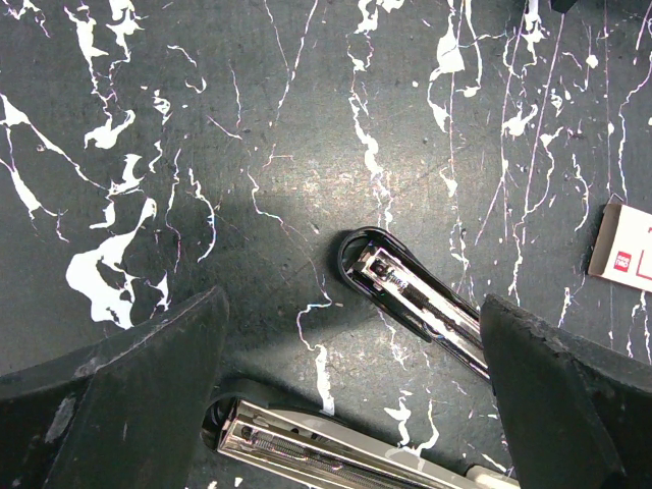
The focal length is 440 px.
Compared with the jaws, is the red label located at (623, 259) on the left or the right?
a) right
b) left
Answer: a
Give the along-axis distance from the fingertip plane to the red label located at (623, 259).
a) 5.9 centimeters
b) 3.6 centimeters
c) 15.8 centimeters
d) 9.6 centimeters
Answer: a
